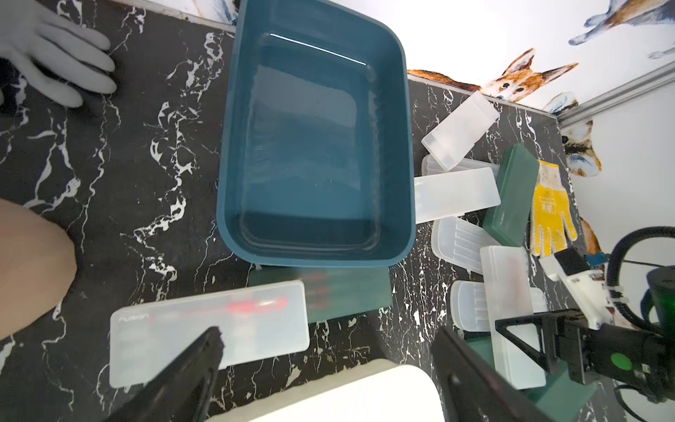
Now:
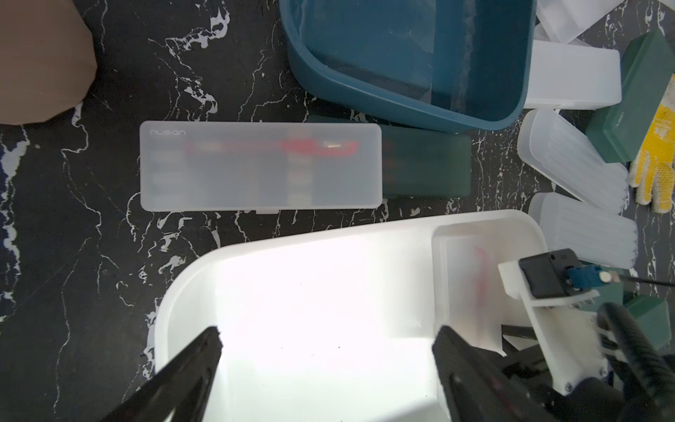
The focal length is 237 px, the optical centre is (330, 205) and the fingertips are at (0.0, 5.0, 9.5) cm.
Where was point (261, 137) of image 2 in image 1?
[211, 305]
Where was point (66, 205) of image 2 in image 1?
[43, 391]
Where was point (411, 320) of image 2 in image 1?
out of view
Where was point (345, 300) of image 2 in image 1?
out of view
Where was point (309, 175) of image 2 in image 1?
[251, 330]
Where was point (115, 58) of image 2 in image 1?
[92, 255]
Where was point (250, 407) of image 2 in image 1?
out of view
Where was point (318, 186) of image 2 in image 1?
[258, 338]
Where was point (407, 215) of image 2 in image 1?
[346, 326]
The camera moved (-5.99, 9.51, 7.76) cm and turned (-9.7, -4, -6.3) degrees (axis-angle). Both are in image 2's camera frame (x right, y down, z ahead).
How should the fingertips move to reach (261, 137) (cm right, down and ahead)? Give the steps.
In image 1: (211, 305)
Lens distortion: small, but non-square pixels can throw off triangulation
Depth ~ 19.5 cm
Right of the camera ~ -5.6 cm
Down from the camera ~ -5.3 cm
Offset = (right, down, depth) - fingertips = (-5.6, -5.3, 19.5) - (0.0, 5.0, 9.5) = (-5.6, -10.3, 10.0) cm
Would the fingertips close on that exact spot? no
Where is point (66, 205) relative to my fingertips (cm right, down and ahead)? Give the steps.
In image 1: (43, 391)
Lens distortion: small, but non-square pixels can throw off triangulation
Depth ~ 19.0 cm
Right of the camera = (x - centre x) * depth / focal length = (66 - 330) * 19.0 / 237 = -21.2 cm
Down from the camera = (y - centre y) * depth / focal length = (205 - 205) * 19.0 / 237 = 0.0 cm
Offset = (right, down, depth) - fingertips = (-21.2, 0.0, 19.0) - (0.0, 5.0, 9.5) = (-21.2, -5.0, 9.5) cm
Would the fingertips close on that exact spot? no
